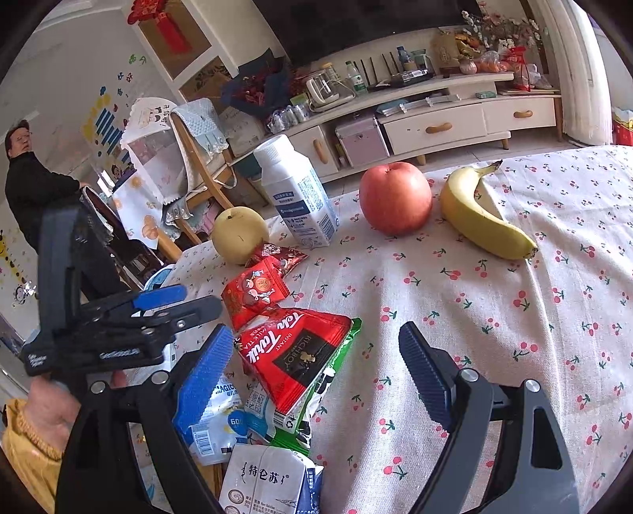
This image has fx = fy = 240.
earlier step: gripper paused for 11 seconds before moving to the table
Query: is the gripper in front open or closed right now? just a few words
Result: it's open
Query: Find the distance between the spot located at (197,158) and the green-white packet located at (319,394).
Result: Approximately 133.4 centimeters.
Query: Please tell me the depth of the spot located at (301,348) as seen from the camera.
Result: Around 17.1 centimeters.
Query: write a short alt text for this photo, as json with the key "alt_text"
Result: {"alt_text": "a gripper reaching over a table with fruit, a white bottle and snack packets on a cherry-patterned tablecloth"}
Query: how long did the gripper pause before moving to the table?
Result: it paused for 11 seconds.
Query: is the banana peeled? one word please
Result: no
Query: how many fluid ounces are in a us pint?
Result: there are 16 fluid ounces in a us pint.
